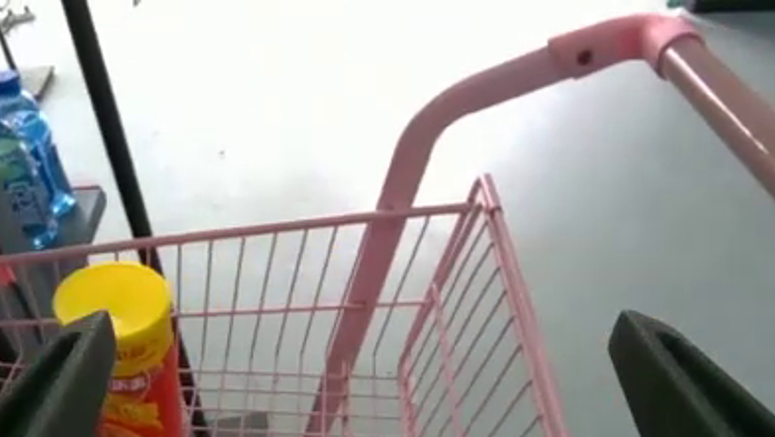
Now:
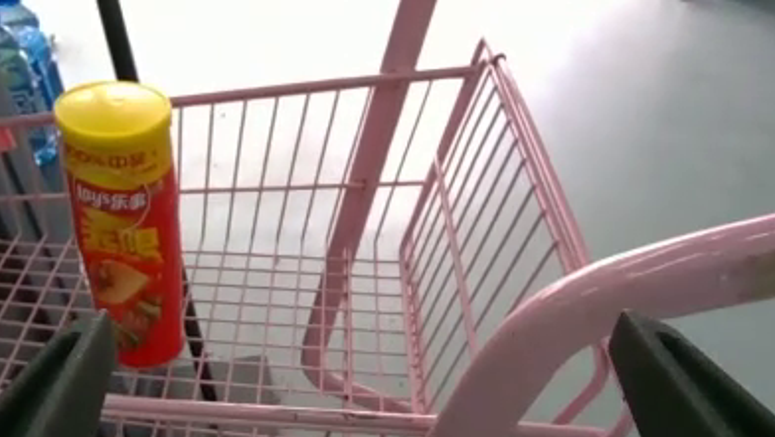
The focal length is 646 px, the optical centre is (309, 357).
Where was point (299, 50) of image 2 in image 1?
[298, 81]
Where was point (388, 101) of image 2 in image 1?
[385, 235]
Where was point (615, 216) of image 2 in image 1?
[614, 259]
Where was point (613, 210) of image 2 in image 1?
[612, 252]
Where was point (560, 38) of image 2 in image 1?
hidden
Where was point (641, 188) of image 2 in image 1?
[640, 229]
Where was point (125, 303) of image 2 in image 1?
out of view
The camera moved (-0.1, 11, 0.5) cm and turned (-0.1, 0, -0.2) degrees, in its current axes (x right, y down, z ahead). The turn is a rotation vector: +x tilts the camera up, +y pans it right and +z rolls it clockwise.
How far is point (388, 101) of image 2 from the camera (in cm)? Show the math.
Match in image 1: (385, 235)
Lens distortion: small
Without the rotation = (385, 235) rotated by (0.1, 0, 0.2) degrees = (385, 234)
Shift in y = 234 - 101 = 133 px
Pixels from centre = 234 - 357 = -123 px
Depth = (focal length * move down - pixels from centre * move ahead) / shift = (646 * 11 - (-123) * 0.5) / 133 = (7106 - (-61.5)) / 133 = 7167.5 / 133 = 53.9 cm
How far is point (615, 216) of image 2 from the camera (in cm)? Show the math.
Match in image 1: (614, 259)
Lens distortion: small
Without the rotation = (614, 259) rotated by (0.1, 0, 0.2) degrees = (614, 259)
Shift in y = 259 - 216 = 43 px
Pixels from centre = 259 - 357 = -98 px
Depth = (focal length * move down - pixels from centre * move ahead) / shift = (646 * 11 - (-98) * 0.5) / 43 = (7106 - (-49)) / 43 = 7155 / 43 = 166.4 cm
